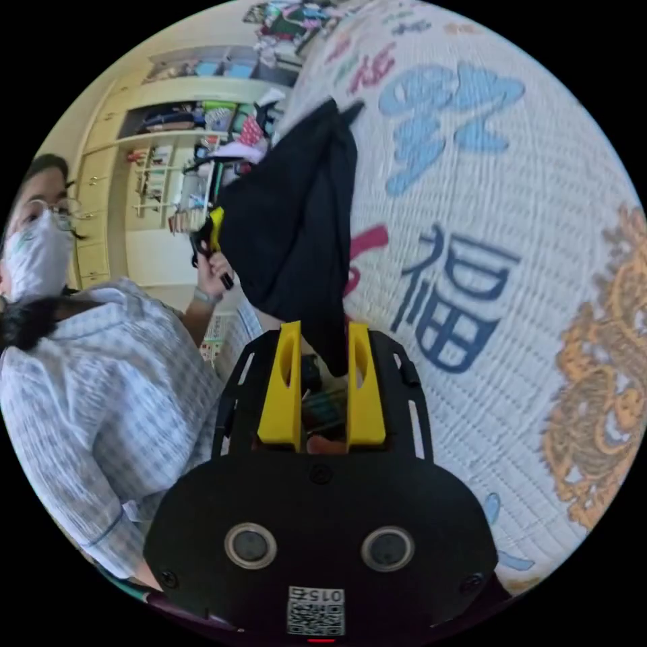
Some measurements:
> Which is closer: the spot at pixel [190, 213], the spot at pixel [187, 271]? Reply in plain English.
The nearer one is the spot at pixel [190, 213].
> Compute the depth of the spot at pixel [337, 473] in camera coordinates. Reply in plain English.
Roughly 4.4 centimetres.
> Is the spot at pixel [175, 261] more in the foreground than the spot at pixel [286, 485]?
No
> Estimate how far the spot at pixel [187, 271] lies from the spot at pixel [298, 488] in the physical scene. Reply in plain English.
roughly 309.7 centimetres
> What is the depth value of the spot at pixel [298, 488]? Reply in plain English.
Close to 4.0 centimetres.
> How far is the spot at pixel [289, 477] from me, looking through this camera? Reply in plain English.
4.3 centimetres, roughly.
